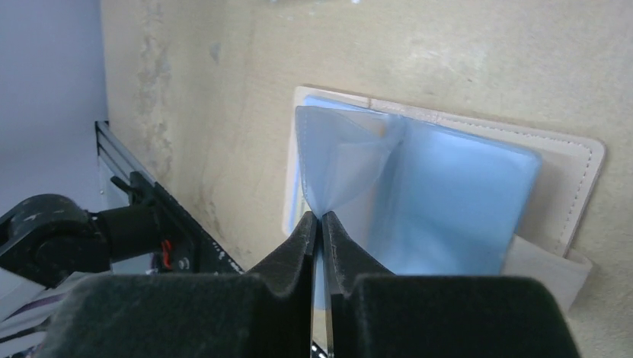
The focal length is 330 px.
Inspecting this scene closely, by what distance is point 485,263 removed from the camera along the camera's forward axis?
136 millimetres

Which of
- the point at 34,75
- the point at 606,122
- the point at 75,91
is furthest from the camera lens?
the point at 75,91

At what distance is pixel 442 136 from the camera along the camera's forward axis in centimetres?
14.6

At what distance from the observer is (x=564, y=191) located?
12.1 centimetres

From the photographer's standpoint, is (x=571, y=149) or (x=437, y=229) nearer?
(x=571, y=149)

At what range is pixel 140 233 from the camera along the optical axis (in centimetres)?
37.9

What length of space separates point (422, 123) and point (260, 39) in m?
0.139

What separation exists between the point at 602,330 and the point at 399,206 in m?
0.090

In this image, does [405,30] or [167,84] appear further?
[167,84]

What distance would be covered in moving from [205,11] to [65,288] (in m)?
0.305

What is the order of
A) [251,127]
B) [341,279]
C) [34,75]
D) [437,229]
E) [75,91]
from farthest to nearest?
[75,91] → [34,75] → [251,127] → [437,229] → [341,279]

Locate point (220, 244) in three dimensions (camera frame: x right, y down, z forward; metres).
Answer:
(-0.095, 0.065, 0.331)

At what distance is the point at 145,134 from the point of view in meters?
0.434

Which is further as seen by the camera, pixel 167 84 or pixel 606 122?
pixel 167 84

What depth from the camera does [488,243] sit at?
134 millimetres

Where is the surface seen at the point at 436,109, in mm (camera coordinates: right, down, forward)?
(55, -32, 151)

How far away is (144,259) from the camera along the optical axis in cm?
45.9

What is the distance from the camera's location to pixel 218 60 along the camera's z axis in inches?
10.94

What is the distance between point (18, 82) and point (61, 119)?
72 mm

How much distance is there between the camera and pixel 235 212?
298 mm

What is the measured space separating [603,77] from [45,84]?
66.4cm

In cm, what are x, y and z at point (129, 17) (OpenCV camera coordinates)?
(-23.0, -19.8, 40.9)
